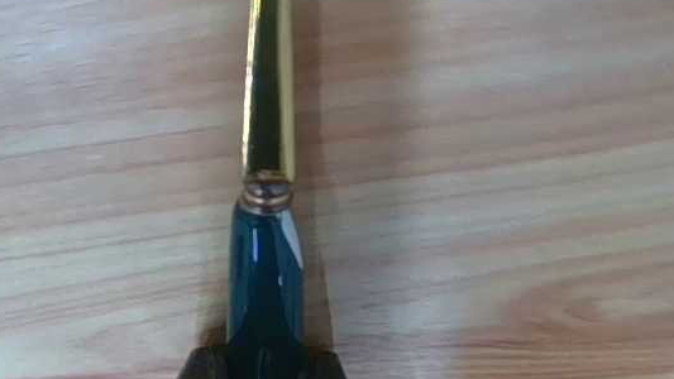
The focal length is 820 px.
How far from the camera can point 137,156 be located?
0.409 feet

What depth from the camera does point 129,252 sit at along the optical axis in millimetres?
134

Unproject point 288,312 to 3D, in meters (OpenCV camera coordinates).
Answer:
(-0.008, 0.020, 0.128)

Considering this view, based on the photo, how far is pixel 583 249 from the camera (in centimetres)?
13.8

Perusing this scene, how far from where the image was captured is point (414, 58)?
11.9cm

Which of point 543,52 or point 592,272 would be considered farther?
point 592,272

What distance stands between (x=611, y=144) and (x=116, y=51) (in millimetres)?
74

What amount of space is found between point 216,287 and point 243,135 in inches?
1.21

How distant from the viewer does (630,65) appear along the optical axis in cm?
12.1

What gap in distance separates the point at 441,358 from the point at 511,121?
0.155ft

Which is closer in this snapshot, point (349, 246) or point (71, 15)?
point (71, 15)

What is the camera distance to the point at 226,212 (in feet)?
0.429

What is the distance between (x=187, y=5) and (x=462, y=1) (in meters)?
0.037

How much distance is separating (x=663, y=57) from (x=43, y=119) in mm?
90

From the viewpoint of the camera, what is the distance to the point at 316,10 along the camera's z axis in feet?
0.377

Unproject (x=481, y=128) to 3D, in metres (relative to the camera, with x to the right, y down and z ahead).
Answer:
(0.021, -0.009, 0.125)

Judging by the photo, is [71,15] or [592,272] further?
[592,272]

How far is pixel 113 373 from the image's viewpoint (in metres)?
0.148

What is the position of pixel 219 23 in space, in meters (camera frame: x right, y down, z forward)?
(-0.017, -0.023, 0.115)

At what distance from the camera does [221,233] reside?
0.435ft

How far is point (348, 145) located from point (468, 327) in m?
0.042
